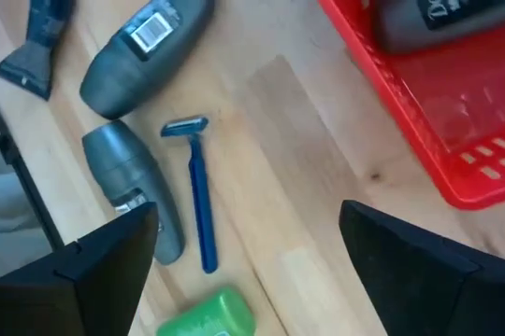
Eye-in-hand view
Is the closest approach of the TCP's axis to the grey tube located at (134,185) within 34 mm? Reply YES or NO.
NO.
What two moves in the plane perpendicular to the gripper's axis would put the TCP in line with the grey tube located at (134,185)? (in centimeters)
7.6 cm to the left, 3.1 cm down.
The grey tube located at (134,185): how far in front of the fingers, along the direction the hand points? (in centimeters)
Approx. 9.9 cm.
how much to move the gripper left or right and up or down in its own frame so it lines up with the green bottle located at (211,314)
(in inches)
0.9 in to the left, 4.8 in down.
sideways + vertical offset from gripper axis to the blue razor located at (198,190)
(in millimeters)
32 mm to the left, 39 mm down.
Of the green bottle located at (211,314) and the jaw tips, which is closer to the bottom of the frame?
The green bottle located at (211,314).
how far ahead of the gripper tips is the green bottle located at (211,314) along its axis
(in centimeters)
Approx. 7.3 cm.
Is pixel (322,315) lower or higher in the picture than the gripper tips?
Lower.
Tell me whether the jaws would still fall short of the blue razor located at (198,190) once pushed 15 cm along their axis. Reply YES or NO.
NO.
